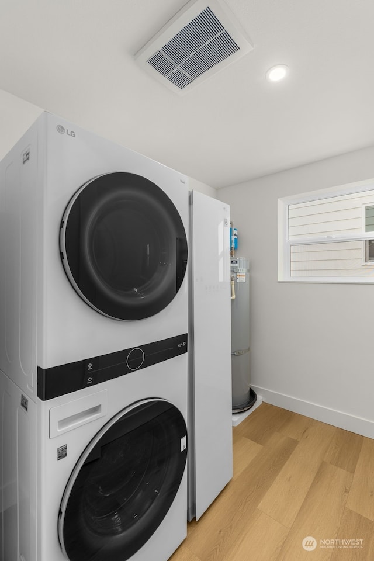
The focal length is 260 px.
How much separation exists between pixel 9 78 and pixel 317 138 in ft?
6.86

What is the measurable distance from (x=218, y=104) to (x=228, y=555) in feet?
8.07

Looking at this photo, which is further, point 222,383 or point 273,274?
point 273,274

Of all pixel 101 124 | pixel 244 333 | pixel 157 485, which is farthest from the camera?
pixel 244 333

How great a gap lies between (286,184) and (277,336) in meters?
1.57

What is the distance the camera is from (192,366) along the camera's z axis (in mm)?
1393

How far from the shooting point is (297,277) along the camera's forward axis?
2750mm

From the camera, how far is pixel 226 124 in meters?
1.86

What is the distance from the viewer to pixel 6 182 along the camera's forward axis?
3.50 ft

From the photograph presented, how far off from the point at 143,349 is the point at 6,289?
0.59 meters

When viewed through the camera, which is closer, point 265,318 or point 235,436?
point 235,436

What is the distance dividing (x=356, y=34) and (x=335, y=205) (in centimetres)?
154

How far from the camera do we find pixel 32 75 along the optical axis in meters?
1.39

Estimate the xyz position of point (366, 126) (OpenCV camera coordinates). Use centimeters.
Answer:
(131, -112, 190)

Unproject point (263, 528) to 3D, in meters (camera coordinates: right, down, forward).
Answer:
(0.41, 1.34, 1.41)

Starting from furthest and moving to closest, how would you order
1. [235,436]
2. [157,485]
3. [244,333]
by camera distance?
[244,333] → [235,436] → [157,485]

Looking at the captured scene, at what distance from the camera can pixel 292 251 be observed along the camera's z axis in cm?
280

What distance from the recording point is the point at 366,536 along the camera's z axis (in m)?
1.37

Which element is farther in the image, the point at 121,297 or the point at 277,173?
the point at 277,173

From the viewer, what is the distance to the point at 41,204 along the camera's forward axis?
0.79 metres

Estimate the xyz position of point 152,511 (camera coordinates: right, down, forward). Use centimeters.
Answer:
(-14, 93, 105)

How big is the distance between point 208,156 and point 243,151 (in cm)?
32

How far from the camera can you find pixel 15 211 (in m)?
0.97
